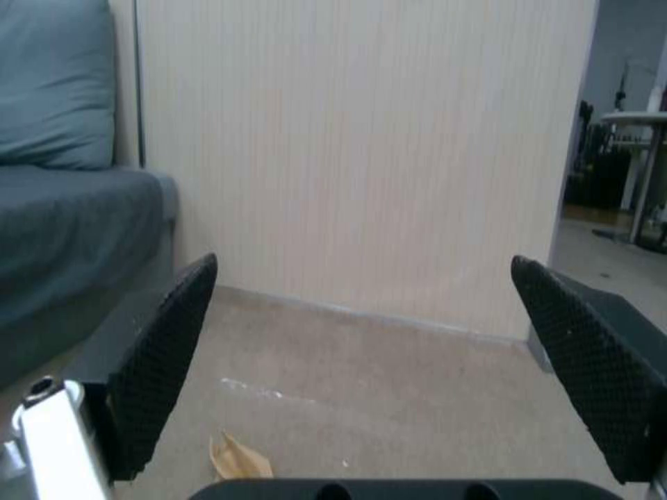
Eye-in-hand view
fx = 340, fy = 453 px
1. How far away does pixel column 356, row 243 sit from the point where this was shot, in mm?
1140 millimetres
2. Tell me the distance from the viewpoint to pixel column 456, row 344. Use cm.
108.3 centimetres
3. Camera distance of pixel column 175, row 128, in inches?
44.8 inches
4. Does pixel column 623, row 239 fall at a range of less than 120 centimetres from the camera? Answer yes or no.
No
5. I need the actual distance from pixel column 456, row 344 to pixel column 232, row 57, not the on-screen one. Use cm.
98.9 centimetres
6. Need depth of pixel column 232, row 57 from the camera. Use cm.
106.0 centimetres
